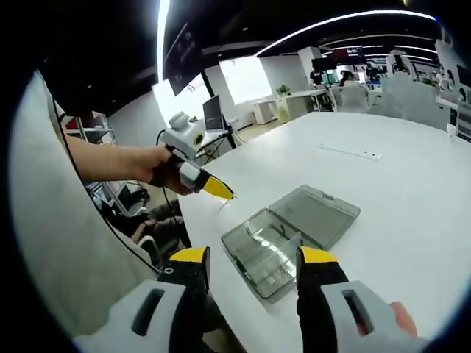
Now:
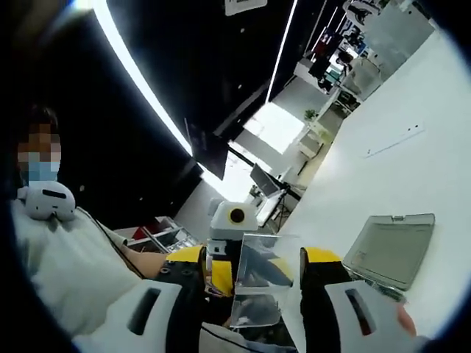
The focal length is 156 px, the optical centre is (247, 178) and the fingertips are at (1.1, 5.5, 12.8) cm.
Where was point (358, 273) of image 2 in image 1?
[283, 220]
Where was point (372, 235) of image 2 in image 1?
[300, 199]
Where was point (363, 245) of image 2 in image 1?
[291, 203]
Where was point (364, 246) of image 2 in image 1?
[291, 204]
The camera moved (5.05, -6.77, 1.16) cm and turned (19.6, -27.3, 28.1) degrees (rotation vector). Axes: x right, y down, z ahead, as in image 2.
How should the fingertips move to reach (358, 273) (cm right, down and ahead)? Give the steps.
Same point in image 1: (283, 220)
Lens distortion: too large to triangulate
Depth by eye ≈ 17.5 cm
Right of the camera ≈ 18.6 cm
Down from the camera ≈ 15.9 cm
From the fingertips = (right, down, depth) - fingertips = (18.6, 15.9, 17.5) - (1.1, 5.5, 12.8) = (17.5, 10.4, 4.7) cm
If I closed now, would that point be between the fingertips? no
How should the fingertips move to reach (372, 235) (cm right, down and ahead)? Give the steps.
Same point in image 1: (300, 199)
Lens distortion: too large to triangulate
Depth by eye ≈ 21.7 cm
Right of the camera ≈ 24.5 cm
Down from the camera ≈ 11.2 cm
From the fingertips = (right, down, depth) - fingertips = (24.5, 11.2, 21.7) - (1.1, 5.5, 12.8) = (23.4, 5.7, 8.9) cm
If I closed now, would that point be between the fingertips? no
